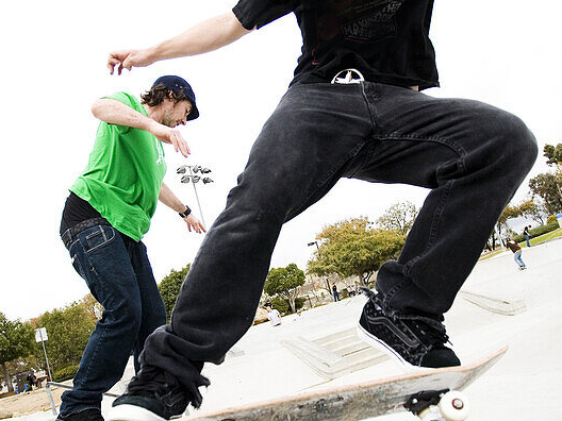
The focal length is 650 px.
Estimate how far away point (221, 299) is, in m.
1.275
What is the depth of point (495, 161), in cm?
133.7
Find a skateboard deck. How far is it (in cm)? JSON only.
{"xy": [297, 417], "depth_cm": 119.7}
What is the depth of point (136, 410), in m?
1.170
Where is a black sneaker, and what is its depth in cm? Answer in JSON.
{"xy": [407, 335], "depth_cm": 137.4}
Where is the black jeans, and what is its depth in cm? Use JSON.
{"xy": [310, 170], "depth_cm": 135.1}
